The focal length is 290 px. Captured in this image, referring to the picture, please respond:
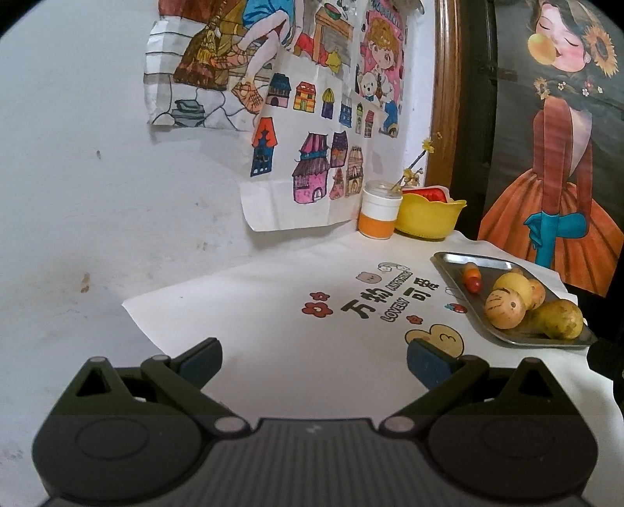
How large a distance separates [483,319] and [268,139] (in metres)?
0.353

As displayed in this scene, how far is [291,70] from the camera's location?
0.334m

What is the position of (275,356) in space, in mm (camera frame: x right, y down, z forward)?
(-31, 68, 222)

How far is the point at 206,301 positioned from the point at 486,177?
0.959 metres

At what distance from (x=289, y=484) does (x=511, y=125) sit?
3.587ft

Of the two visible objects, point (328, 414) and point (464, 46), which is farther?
point (464, 46)

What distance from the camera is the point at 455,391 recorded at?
71mm

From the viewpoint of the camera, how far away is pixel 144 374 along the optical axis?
0.077 m

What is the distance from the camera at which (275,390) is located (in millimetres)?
189

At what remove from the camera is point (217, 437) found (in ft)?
0.177

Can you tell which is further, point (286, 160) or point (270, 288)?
point (286, 160)

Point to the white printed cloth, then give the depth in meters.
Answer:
(273, 312), 0.283 meters

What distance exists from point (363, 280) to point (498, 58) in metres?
0.993

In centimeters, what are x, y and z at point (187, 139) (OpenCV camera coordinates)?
(-13.6, -14.1, 26.5)

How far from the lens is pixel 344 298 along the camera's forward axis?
331 millimetres

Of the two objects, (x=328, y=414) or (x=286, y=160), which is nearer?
(x=328, y=414)

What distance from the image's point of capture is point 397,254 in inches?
20.32

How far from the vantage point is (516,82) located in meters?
0.648
